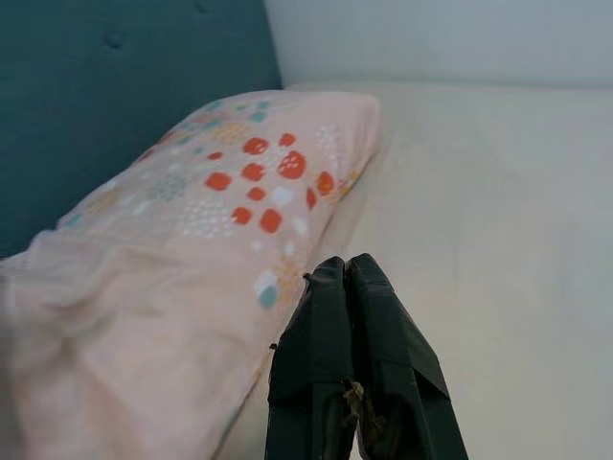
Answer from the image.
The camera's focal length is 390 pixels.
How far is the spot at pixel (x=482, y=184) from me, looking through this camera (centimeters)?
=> 57.9 centimeters, roughly.
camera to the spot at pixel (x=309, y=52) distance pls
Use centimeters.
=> 93.5 centimeters or so.
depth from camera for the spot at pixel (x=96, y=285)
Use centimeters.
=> Around 35.4 centimeters.
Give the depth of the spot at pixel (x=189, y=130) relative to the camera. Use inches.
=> Depth: 22.6 inches.
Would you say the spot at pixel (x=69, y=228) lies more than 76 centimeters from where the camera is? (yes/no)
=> No.
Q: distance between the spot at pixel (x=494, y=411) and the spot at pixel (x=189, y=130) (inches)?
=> About 20.2 inches apart.
